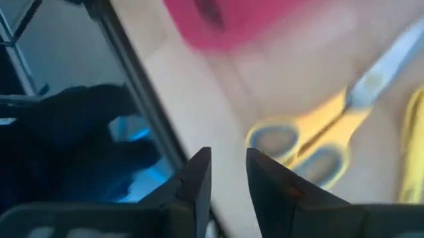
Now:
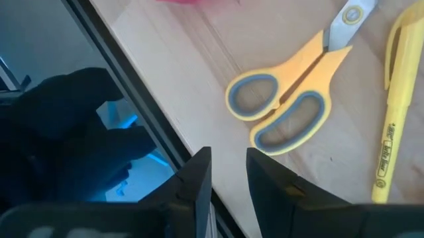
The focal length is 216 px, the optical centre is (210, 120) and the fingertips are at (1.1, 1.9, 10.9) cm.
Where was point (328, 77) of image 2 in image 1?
[348, 134]
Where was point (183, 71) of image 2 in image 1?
[208, 109]
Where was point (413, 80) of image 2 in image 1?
out of view
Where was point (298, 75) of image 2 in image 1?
[319, 129]
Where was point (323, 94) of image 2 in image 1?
[342, 150]
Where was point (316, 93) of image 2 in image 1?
[335, 149]
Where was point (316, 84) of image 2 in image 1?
[335, 141]
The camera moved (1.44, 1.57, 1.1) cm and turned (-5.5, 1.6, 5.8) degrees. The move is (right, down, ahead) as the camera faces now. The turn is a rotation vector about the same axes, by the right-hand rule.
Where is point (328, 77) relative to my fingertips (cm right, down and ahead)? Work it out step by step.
Same point in image 1: (348, 134)
Lens distortion: small
Without the rotation = (348, 134) rotated by (5.5, -1.6, -5.8) degrees = (340, 100)
Disparity in y = 100 − 77 = 23 px
Pixels from centre = 100 − 120 = -20 px
Depth = (focal length × move down − pixels from centre × move ahead) / disparity = (216 × 1.57 − (-20) × 1.1) / 23 = (339.12 − (-22)) / 23 = 361.12 / 23 = 15.7 cm
Right of the camera = (x − centre x) × depth / focal length = (328 − 210) × 15.7 / 216 = 8.6 cm
Down from the camera = (y − centre y) × depth / focal length = (77 − 120) × 15.7 / 216 = -3.1 cm
Offset = (right, down, depth) − fingertips = (8.6, -3.1, 15.7) − (1.1, 1.9, 10.9) = (7.5, -5.0, 4.8) cm
If I closed now, would that point be between the fingertips? no
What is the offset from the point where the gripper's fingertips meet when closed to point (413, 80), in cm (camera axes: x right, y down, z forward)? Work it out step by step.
Same point in image 1: out of view, so can't triangulate
Depth ≈ 12.9 cm
Right of the camera ≈ 12.3 cm
Down from the camera ≈ -2.4 cm
Offset = (right, down, depth) − fingertips = (12.3, -2.4, 12.9) − (1.1, 1.9, 10.9) = (11.2, -4.3, 2.0) cm
If I closed now, would that point be between the fingertips? no
